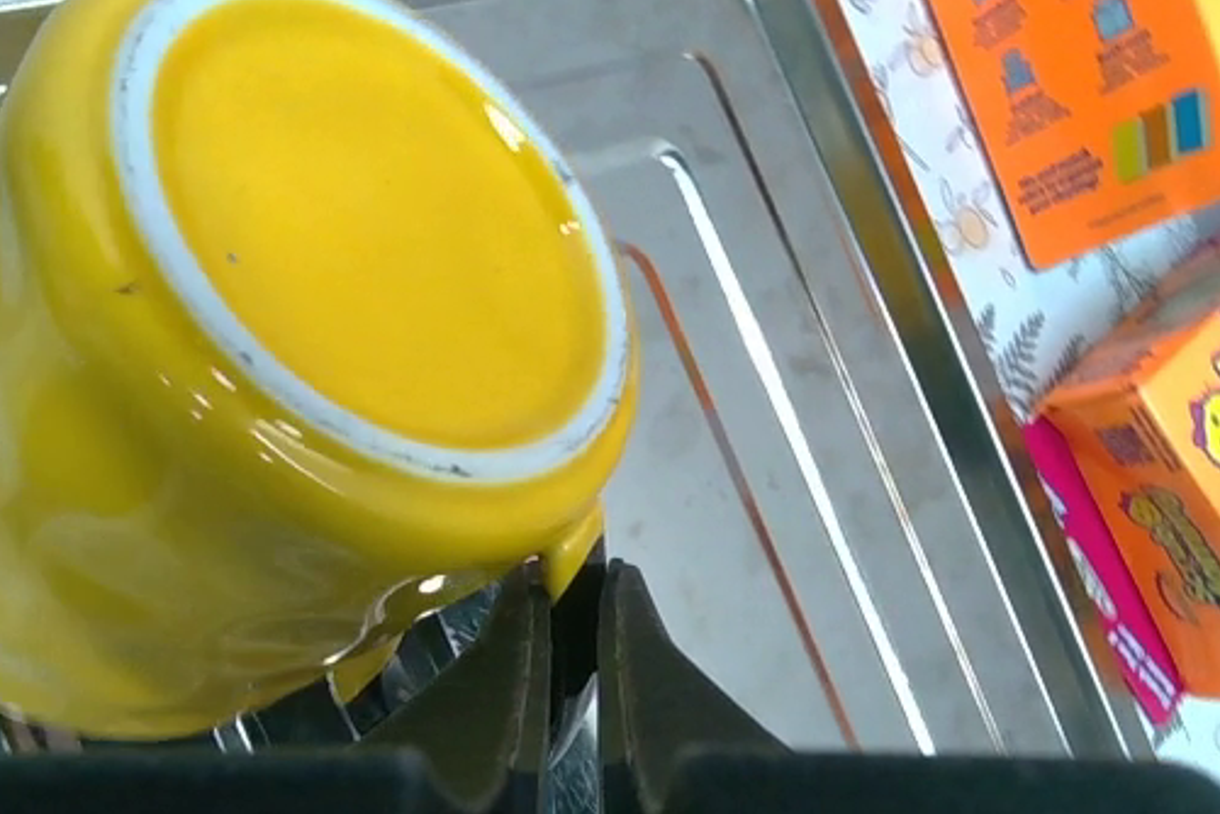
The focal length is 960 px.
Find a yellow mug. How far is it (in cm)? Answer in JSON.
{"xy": [249, 364], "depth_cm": 8.9}
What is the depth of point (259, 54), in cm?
10.9
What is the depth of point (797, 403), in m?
0.251
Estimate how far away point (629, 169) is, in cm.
24.1
